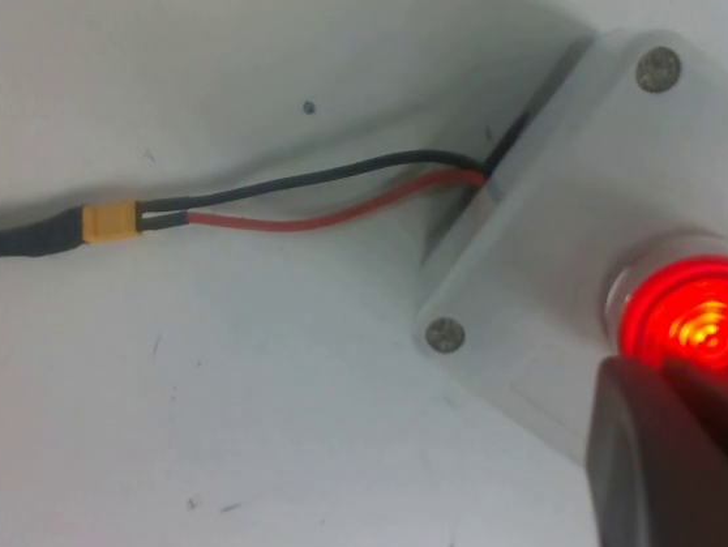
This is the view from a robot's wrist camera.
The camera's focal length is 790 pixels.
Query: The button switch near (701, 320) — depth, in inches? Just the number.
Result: 5.1
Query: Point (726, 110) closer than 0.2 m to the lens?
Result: Yes.
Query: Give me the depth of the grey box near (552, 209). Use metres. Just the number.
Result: 0.141
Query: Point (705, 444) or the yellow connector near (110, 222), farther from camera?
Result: yellow connector near (110, 222)
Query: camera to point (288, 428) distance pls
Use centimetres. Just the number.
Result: 23.9
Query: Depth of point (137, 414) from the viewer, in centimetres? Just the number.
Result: 24.4
